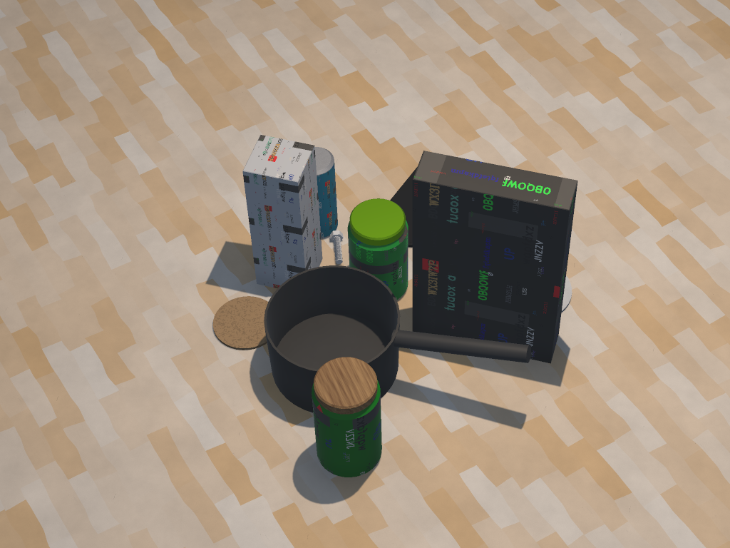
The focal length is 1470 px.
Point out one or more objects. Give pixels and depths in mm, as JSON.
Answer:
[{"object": "jar", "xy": [347, 417], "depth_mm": 1692}]

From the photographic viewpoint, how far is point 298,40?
7.594 ft

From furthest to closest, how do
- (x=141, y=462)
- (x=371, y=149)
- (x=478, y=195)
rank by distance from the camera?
1. (x=371, y=149)
2. (x=141, y=462)
3. (x=478, y=195)

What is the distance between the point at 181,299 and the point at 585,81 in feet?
2.349

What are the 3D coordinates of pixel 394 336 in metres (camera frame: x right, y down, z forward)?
(0.036, 0.077, 1.811)

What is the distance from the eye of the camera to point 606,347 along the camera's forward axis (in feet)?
6.271

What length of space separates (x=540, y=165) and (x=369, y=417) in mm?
583

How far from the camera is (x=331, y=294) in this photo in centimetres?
192.5

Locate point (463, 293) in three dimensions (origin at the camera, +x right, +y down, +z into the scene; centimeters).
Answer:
(12.4, 2.5, 184.0)

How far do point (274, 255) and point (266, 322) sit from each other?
129 mm

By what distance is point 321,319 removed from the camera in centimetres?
194.7

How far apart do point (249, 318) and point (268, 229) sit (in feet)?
0.431

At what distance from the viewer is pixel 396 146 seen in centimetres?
215.7

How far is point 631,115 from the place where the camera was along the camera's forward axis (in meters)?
2.188

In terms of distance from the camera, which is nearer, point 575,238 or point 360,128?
point 575,238

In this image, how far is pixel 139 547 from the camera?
68.40 inches

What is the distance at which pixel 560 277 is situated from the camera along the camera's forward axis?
1.765 metres

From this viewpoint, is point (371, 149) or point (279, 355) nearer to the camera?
point (279, 355)
